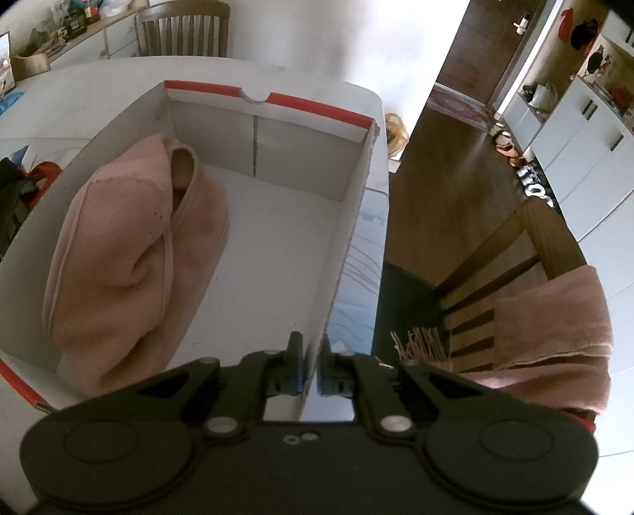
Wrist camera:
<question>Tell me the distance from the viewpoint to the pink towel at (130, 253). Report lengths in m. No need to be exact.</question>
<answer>0.17 m</answer>
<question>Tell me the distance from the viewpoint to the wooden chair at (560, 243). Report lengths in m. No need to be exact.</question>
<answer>0.35 m</answer>
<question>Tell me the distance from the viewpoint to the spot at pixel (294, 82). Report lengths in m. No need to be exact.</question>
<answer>0.43 m</answer>
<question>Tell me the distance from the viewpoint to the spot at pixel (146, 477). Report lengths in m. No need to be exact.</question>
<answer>0.04 m</answer>
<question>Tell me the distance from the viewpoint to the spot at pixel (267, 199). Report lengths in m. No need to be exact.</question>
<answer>0.29 m</answer>
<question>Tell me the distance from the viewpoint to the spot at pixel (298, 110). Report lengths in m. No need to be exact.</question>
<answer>0.23 m</answer>
